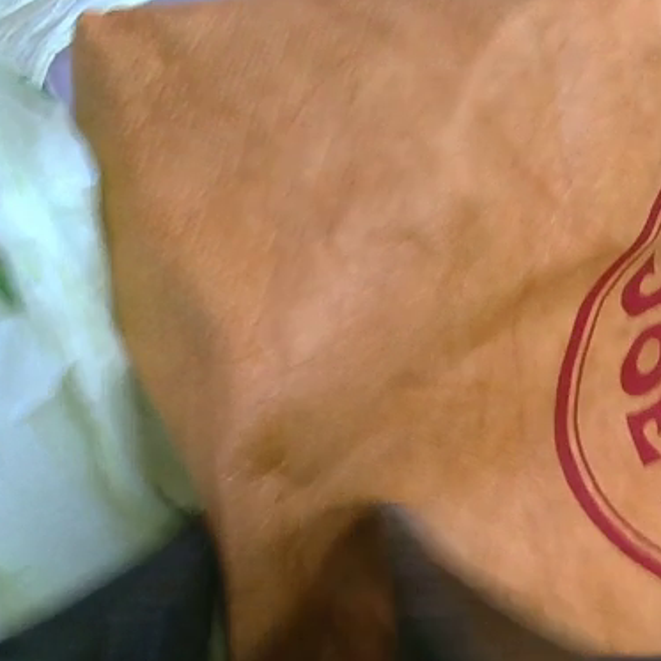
The side offset from the fingertips to the brown paper bag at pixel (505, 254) works out to 4 cm right.
Ignoring sideways offset, the brown paper bag is ahead of the fingertips along the gripper's axis by 4 cm.
